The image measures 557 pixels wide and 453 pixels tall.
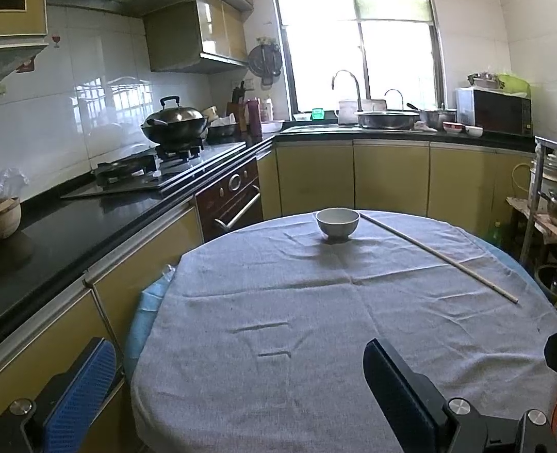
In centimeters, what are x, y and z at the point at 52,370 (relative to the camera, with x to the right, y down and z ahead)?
(-35.2, 22.5, 37.2)

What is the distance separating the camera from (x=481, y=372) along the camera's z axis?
36.4 cm

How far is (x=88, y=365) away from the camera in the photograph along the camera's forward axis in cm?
8.3

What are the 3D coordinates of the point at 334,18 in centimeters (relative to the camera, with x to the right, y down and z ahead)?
(44.4, -146.6, 187.9)

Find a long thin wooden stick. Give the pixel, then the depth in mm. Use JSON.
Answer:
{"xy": [439, 255], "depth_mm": 688}

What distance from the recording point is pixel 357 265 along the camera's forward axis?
68.6cm

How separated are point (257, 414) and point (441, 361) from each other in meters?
0.280

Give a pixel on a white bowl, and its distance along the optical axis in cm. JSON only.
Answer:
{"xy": [337, 223], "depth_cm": 77.3}

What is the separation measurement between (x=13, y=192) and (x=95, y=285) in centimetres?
42.7

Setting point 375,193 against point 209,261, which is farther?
point 375,193

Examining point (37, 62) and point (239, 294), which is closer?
point (239, 294)

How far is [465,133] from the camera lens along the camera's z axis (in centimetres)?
152.6

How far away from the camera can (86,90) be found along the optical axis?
3.430ft

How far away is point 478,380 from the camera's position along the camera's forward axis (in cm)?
35.3

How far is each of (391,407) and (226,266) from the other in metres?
0.660

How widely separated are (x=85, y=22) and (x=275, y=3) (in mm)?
1377

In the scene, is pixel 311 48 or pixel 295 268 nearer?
pixel 295 268

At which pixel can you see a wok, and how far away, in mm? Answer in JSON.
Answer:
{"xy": [176, 125], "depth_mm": 1208}

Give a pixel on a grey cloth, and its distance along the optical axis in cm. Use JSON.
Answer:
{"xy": [290, 337], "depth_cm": 49.1}

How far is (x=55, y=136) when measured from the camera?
3.002 feet

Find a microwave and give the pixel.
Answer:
(496, 110)

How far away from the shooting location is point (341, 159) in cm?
166.1
